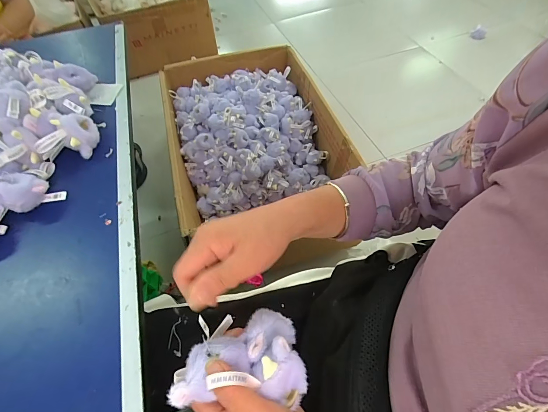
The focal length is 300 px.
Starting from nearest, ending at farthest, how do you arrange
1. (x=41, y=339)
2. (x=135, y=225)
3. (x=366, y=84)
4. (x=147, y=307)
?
1. (x=41, y=339)
2. (x=135, y=225)
3. (x=147, y=307)
4. (x=366, y=84)

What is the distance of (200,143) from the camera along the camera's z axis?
2.995ft

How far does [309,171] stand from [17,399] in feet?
2.71

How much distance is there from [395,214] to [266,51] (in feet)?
2.92

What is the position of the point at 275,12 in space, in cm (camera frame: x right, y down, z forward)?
(0.9, -115.0, 178.8)

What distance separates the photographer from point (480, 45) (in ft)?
4.95

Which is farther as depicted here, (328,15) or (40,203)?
(328,15)

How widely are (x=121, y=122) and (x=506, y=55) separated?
1815 millimetres

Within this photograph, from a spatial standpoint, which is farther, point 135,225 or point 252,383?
point 135,225

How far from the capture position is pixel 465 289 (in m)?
0.21

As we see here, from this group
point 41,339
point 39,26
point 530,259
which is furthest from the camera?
point 39,26

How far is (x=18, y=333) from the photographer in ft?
1.04

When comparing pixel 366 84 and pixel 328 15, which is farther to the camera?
pixel 328 15

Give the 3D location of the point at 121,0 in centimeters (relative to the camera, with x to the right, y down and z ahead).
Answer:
(-70.1, -94.5, 138.4)

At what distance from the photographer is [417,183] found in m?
0.35

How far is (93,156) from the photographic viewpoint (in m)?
0.45

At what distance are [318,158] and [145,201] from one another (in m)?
0.62

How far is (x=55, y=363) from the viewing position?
0.30 meters

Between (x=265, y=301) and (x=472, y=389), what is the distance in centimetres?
27.3

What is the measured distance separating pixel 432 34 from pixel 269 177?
131.8 cm

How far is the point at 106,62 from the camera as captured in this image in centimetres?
70.6

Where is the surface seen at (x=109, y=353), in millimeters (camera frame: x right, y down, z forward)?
(-165, 147, 302)

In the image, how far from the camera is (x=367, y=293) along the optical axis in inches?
13.76
